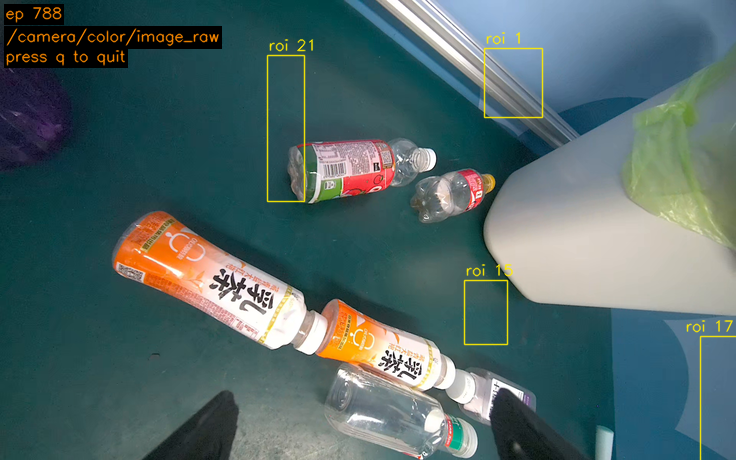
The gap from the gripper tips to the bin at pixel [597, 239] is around 35.6 centimeters.
